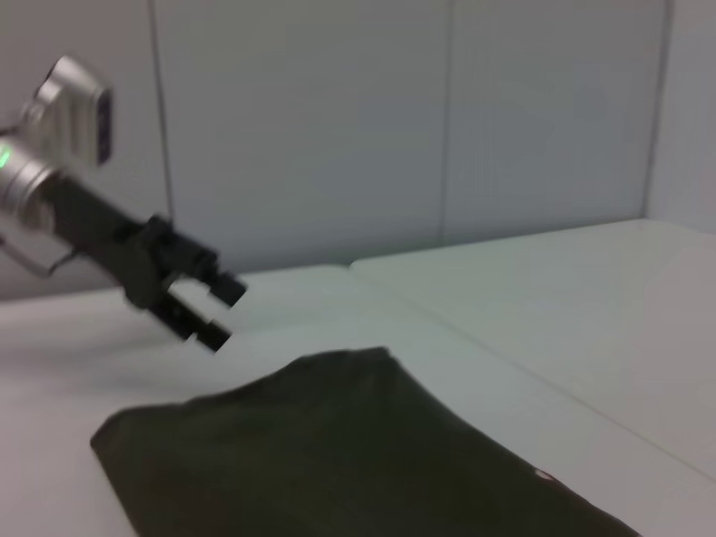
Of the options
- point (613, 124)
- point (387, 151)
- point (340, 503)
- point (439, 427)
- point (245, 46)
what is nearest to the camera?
point (340, 503)

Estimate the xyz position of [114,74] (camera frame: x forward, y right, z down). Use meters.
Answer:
(0.762, -0.278, -0.218)

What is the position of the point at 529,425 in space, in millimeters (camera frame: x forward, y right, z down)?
(510, 124, 116)

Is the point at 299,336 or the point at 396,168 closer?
the point at 299,336

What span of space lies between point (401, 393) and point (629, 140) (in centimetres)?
78.8

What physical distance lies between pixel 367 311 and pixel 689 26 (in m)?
0.734

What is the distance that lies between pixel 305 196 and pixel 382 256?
0.446ft

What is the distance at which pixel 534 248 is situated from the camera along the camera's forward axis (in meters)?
0.996

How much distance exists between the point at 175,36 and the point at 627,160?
754 mm

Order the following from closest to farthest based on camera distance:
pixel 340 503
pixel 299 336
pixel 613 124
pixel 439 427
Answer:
pixel 340 503 → pixel 439 427 → pixel 299 336 → pixel 613 124

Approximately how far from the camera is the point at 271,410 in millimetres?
504

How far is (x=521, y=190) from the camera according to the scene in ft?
3.525

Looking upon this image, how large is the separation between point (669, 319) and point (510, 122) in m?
0.418

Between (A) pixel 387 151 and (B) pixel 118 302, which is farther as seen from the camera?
(A) pixel 387 151

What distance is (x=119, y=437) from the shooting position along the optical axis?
469mm

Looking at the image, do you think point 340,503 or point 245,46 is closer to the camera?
point 340,503

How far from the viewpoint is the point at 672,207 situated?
3.747 ft

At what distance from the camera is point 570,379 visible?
585 millimetres

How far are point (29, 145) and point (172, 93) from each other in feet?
0.902

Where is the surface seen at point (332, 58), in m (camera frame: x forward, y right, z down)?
(0.870, -0.041, -0.271)

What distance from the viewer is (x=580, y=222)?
1145 millimetres

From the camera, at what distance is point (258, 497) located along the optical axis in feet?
1.334

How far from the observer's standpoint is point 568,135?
1.080m
